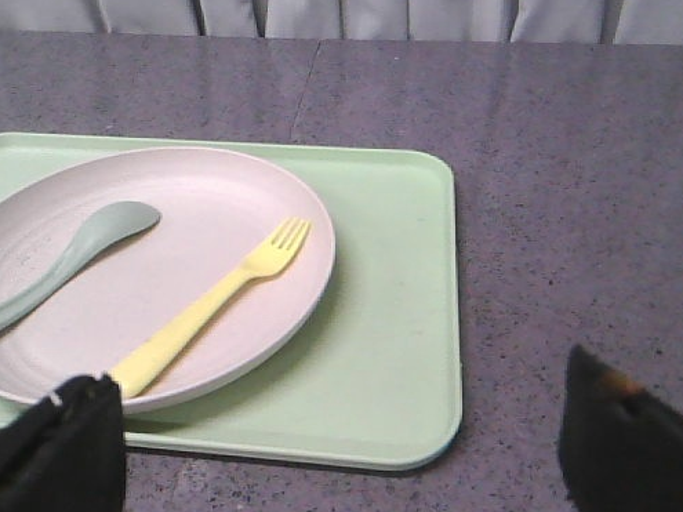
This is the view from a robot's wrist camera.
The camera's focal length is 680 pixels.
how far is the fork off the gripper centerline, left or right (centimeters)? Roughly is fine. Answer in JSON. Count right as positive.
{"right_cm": -4}
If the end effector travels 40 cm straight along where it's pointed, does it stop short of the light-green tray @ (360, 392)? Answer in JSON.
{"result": false}
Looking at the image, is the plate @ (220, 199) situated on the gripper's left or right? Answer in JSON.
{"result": "left"}
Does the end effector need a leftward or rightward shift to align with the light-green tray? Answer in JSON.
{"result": "right"}
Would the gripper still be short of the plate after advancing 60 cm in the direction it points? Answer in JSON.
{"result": false}
